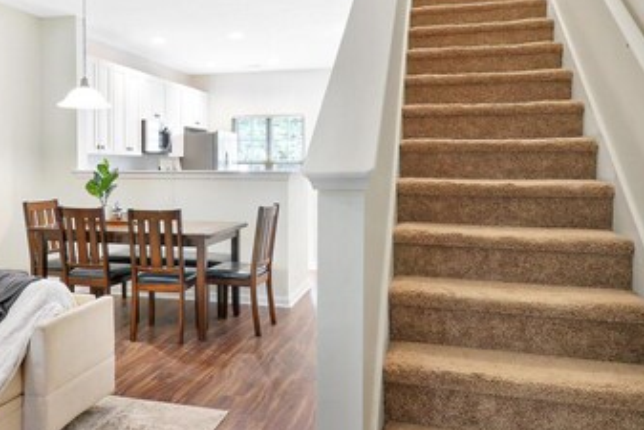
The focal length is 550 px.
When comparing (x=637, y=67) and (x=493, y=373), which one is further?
(x=637, y=67)

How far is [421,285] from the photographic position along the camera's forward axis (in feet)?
6.39

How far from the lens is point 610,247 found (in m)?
2.01

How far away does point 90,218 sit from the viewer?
148 inches

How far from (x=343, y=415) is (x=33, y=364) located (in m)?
1.55

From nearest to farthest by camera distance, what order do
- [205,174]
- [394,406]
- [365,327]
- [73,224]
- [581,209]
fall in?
[365,327]
[394,406]
[581,209]
[73,224]
[205,174]

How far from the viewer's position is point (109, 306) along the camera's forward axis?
2726 mm

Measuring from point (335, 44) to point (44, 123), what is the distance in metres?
3.51

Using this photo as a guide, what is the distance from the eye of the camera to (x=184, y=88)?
774 centimetres

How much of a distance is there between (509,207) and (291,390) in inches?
63.3

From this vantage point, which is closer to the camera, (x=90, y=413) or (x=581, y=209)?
(x=581, y=209)

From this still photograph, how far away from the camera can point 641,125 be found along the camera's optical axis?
6.53 feet

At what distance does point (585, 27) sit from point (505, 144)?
70cm

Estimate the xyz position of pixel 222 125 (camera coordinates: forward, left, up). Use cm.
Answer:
(863, 163, 146)

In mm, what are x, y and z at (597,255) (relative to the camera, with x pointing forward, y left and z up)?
(2031, -917, -126)

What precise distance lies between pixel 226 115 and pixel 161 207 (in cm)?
371

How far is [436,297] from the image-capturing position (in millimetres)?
1867

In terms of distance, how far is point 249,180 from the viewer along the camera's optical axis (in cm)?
507

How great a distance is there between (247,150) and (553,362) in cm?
718

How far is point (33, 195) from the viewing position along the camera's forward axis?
5241mm

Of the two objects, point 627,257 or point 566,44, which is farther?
point 566,44

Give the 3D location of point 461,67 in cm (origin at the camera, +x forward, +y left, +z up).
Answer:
(305, -73, 80)

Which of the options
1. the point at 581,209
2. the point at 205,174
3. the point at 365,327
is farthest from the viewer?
the point at 205,174
